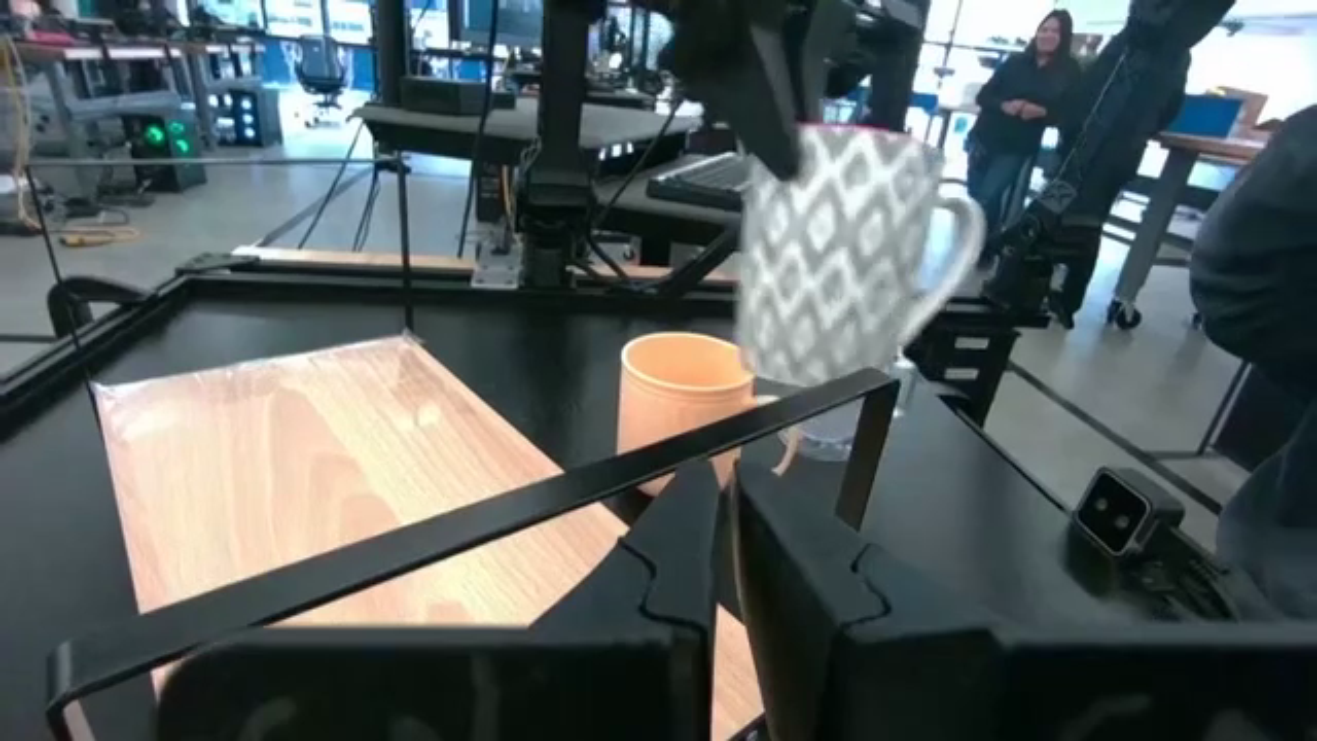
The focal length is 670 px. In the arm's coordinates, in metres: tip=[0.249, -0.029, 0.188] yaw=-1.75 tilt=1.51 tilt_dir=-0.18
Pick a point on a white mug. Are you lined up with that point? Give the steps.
White mug: at (836, 260)
Spot straight below the gripper: below the picture
Gap right in the picture ≈ 0.058 m
Gap up in the picture ≈ 0.172 m
Picture right, in the arm's axes = (cos(yaw), sin(yaw)) = (cos(-1.75), sin(-1.75)) = (-0.178, -0.984)
Picture up, in the arm's axes = (-sin(yaw), cos(yaw)) = (0.984, -0.178)
Move = gap right · picture right + gap up · picture up = 0.058 · (-0.178, -0.984) + 0.172 · (0.984, -0.178) = (0.159, -0.088) m
Target = tip + move = (0.249, -0.029) + (0.159, -0.088) = (0.408, -0.117) m
Distance to move = √(0.159² + (-0.088)²) = 0.182 m
Lined up (within 0.02 m)? 0.182 ≥ 0.02, so no
